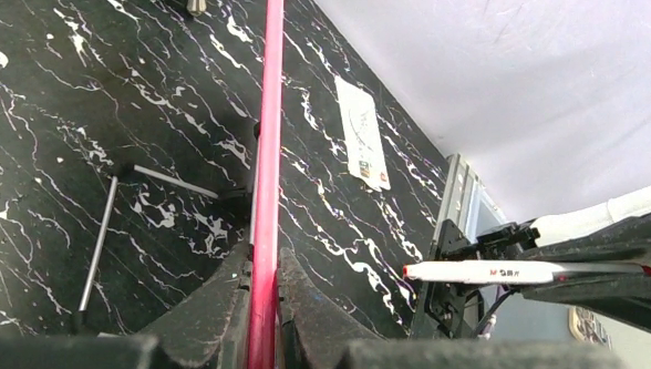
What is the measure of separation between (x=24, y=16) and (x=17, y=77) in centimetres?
6.9

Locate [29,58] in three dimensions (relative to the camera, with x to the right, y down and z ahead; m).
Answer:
(-0.252, -0.108, 0.382)

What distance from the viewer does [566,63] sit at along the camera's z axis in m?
0.784

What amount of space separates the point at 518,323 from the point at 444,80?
1.384ft

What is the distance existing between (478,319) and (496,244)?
14.2 cm

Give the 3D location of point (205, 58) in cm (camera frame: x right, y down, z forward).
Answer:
(-14.0, -14.6, 54.7)

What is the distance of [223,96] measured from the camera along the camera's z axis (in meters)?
0.540

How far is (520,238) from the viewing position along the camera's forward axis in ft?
2.027

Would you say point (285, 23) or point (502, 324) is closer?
point (285, 23)

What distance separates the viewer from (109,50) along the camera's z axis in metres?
0.449

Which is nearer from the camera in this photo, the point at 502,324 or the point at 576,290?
the point at 576,290

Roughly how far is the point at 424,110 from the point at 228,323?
0.849 metres

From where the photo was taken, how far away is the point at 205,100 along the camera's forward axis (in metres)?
0.517

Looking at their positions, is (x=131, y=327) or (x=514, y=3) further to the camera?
(x=514, y=3)

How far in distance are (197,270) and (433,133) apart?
60.5 cm

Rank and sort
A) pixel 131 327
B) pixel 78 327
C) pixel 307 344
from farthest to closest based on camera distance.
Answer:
pixel 131 327, pixel 78 327, pixel 307 344

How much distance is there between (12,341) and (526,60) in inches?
33.93

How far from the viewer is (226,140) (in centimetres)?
51.3

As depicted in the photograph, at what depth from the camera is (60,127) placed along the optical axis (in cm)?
37.6

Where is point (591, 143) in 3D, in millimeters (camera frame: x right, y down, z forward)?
(439, -67, 848)

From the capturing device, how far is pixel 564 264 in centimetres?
23.4

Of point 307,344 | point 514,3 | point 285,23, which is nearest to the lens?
point 307,344

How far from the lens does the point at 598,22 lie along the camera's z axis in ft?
2.427
